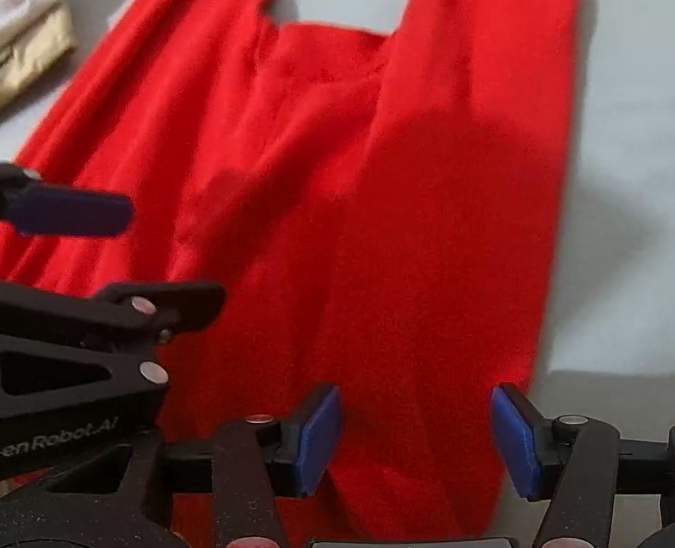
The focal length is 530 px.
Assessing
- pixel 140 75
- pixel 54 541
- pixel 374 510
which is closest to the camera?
pixel 54 541

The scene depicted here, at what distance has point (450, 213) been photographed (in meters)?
0.239

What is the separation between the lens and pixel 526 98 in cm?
26.8

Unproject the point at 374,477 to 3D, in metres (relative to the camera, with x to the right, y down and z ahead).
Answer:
(0.013, 0.079, 0.197)

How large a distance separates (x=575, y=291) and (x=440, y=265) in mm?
74

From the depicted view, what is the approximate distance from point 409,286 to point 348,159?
0.256 ft

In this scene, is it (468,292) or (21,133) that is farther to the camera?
(21,133)

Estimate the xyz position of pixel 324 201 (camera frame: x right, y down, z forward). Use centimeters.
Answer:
(-0.7, -3.5, 25.4)

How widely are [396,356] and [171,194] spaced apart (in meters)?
0.153

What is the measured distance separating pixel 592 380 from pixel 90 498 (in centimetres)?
21.9

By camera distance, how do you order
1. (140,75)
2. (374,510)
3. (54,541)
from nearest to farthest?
(54,541) → (374,510) → (140,75)

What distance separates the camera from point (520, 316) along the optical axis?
22.4cm

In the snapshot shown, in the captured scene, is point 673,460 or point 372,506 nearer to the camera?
point 673,460

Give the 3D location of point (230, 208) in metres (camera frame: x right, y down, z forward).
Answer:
(-0.051, -0.031, 0.248)

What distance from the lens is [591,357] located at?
0.227 metres

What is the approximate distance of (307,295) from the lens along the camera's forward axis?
23.8 centimetres

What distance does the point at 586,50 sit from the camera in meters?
0.302

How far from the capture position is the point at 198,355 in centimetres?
22.9

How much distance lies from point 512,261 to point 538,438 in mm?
151

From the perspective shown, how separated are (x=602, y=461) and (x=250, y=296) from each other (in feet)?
0.604

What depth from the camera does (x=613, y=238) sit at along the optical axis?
250 millimetres

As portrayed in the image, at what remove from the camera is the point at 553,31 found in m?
0.282

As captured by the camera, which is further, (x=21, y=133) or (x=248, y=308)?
(x=21, y=133)
